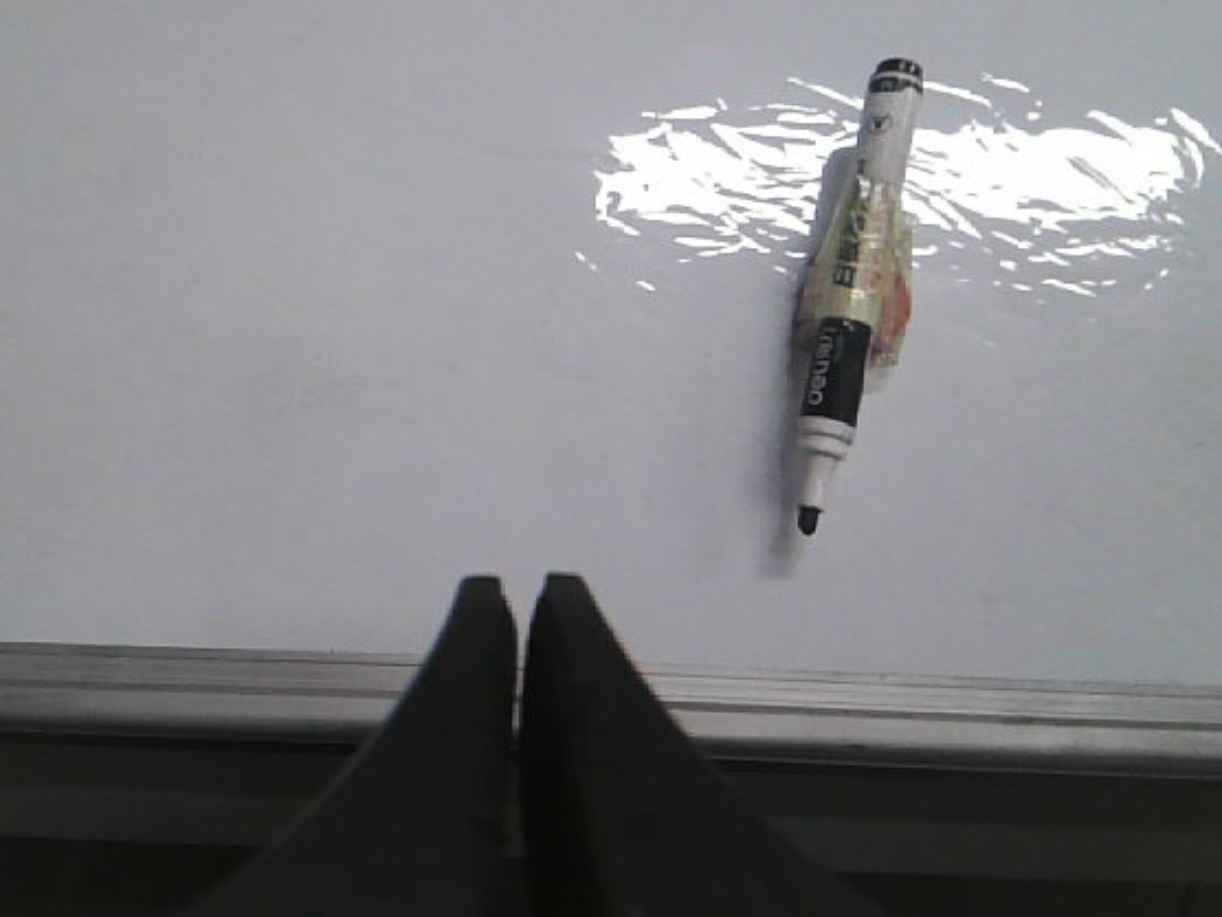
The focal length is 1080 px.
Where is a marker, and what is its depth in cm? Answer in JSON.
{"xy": [858, 278], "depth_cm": 29.4}
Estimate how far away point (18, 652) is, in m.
0.282
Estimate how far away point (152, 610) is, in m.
0.287
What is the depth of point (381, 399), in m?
0.307
